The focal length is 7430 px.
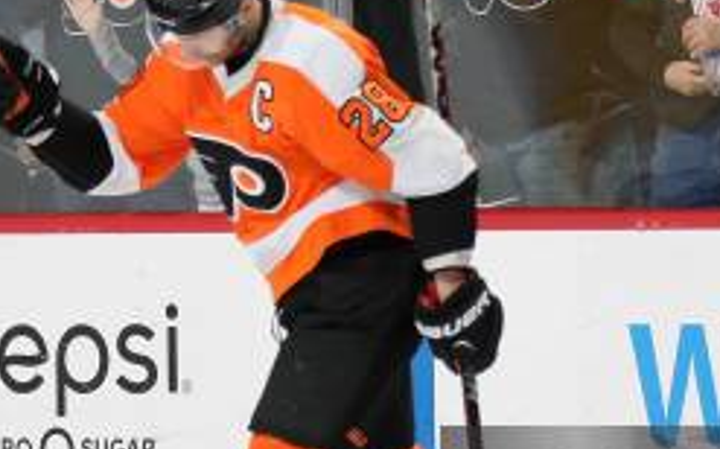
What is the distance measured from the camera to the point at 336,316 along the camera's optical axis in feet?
34.2

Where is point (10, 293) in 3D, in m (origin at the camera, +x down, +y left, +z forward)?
(0.13, 0.66, 13.99)

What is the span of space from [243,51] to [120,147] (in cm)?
38

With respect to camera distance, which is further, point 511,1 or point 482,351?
point 511,1

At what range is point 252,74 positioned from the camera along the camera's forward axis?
10.4m

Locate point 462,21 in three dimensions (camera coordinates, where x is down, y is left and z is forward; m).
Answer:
(-0.39, -0.19, 14.15)

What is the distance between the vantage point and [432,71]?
1285cm

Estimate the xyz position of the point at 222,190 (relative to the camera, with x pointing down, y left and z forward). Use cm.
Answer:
(-5, 20, 1073)

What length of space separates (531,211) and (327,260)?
3090 mm

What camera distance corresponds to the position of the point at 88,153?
35.0 ft

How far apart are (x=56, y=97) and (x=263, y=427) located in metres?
0.58

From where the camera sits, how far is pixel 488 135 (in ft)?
45.9

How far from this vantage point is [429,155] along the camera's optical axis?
1032 cm

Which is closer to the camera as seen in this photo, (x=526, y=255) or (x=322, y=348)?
(x=322, y=348)

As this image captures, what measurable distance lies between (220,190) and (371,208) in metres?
0.36

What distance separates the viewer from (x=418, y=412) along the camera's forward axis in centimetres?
1357

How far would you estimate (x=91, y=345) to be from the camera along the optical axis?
13.9 meters

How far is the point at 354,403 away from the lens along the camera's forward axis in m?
10.4

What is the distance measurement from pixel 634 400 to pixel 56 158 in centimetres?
277

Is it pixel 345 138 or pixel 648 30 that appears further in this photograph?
pixel 648 30

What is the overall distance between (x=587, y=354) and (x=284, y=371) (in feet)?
9.65
